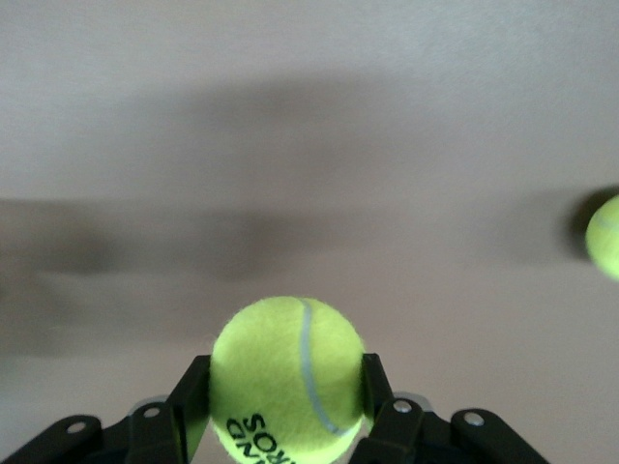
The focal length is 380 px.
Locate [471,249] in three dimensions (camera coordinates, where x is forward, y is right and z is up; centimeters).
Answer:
(32.4, 13.9, -1.4)

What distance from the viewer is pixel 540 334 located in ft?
1.15

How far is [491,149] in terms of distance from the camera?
288mm

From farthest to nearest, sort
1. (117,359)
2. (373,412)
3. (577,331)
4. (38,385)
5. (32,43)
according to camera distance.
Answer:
(38,385)
(117,359)
(577,331)
(32,43)
(373,412)

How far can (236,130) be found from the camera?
0.31 meters

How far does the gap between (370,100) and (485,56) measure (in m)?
0.08

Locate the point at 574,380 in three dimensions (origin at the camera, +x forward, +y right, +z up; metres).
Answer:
(0.368, 0.262, -0.146)

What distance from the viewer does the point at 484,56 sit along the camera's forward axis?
0.26m

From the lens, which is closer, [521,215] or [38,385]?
[521,215]

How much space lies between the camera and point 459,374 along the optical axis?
0.38m

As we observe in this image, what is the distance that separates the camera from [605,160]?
28.1cm

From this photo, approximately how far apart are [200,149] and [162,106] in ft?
0.15

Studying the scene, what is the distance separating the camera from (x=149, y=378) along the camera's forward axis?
440 millimetres

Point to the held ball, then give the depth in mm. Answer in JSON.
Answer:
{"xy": [288, 378], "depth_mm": 125}

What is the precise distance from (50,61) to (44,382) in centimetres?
38.6

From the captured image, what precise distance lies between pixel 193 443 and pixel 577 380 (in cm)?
39.5

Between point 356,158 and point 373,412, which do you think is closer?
point 373,412

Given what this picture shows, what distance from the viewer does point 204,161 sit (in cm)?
32.0
